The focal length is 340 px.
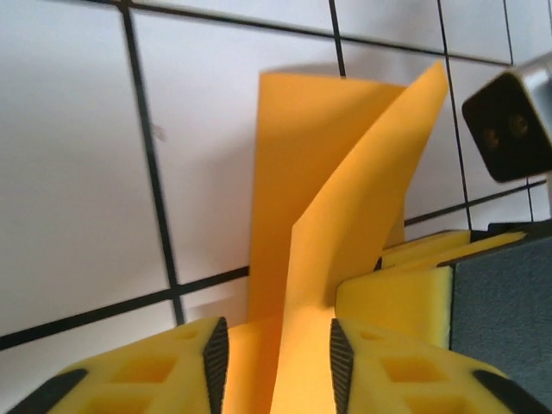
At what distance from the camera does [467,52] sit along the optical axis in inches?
9.42

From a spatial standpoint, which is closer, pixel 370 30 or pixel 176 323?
pixel 176 323

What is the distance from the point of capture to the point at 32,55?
100mm

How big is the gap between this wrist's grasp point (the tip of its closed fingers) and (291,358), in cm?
4.4

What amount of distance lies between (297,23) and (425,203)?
123mm

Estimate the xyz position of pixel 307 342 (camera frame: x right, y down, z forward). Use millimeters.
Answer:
(13, 51, 131)

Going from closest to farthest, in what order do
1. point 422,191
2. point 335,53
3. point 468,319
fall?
point 468,319, point 335,53, point 422,191

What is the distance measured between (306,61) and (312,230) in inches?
3.15

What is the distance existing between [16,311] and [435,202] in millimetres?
208

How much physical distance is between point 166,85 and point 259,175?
0.158 ft

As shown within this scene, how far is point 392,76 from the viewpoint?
19.1cm

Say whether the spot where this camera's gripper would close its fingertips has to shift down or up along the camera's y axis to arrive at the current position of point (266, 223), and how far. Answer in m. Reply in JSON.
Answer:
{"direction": "up", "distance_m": 0.028}

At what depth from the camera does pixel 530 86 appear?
120 mm

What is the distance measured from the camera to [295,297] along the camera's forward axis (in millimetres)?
130

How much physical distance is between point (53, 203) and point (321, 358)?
0.109 m

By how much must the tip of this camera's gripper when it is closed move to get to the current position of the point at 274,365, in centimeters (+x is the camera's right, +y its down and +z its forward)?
(-0.1, 2.9, 4.5)

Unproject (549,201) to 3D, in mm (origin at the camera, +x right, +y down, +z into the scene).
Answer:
(241, -7, 295)

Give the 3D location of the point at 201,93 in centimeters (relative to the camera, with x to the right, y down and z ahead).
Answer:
(-2.8, -4.4, 12.8)

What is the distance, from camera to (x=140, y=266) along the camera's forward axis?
0.373 feet

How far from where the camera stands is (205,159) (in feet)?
0.420

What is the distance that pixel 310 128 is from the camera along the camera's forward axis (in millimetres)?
156

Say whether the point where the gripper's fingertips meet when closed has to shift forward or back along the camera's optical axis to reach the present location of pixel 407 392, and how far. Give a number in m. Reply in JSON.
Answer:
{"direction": "back", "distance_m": 0.035}

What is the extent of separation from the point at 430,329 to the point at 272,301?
0.063 meters

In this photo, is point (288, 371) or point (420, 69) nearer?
point (288, 371)

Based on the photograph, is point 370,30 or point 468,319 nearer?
point 468,319

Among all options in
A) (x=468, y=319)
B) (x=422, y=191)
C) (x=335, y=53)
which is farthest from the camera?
(x=422, y=191)

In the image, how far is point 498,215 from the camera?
252 mm
